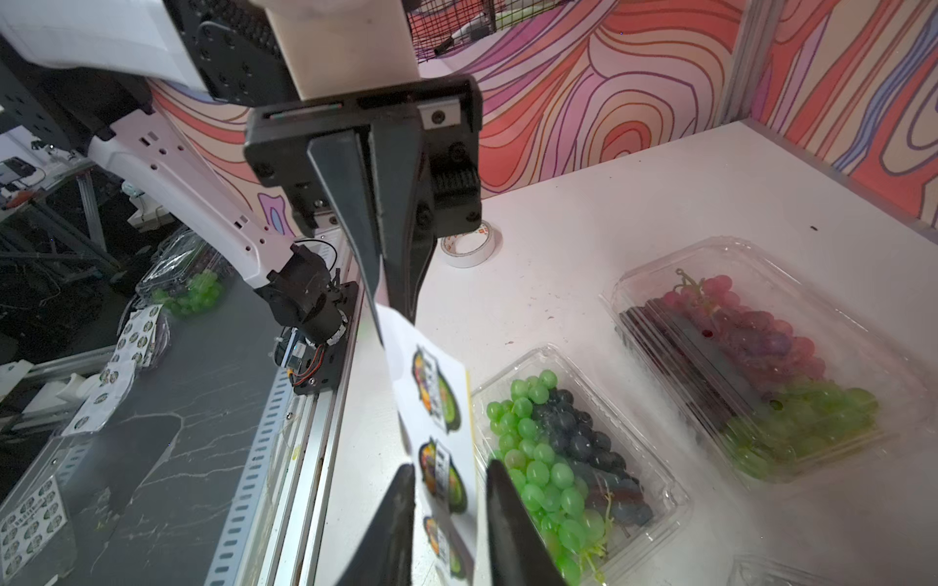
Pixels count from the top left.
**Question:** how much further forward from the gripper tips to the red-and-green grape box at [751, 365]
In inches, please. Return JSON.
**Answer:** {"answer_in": 6.7}

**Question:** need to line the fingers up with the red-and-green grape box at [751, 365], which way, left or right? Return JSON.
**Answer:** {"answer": "right"}

